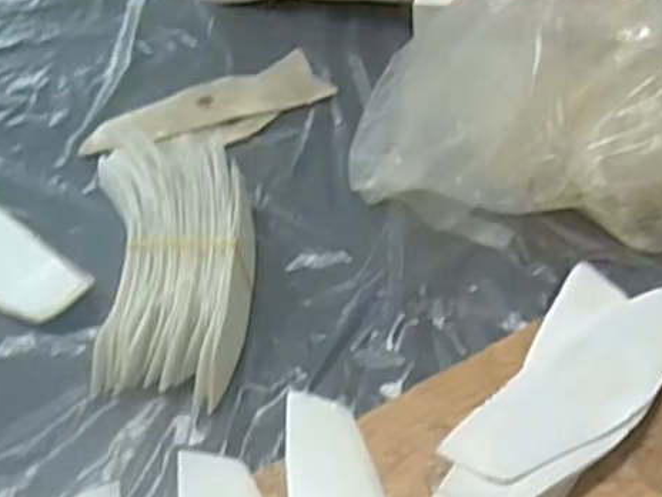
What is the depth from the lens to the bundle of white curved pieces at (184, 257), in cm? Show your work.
Opposite edges: (203, 135), (194, 407)
Physical span across the view ≈ 15.4 cm
Apparent span = √((203 - 194)² + (407 - 135)²) = 272 px
Focal length ≈ 810 px
Distance = focal length × physical span / apparent span = 810 × 15.4 / 272 = 45.9 cm
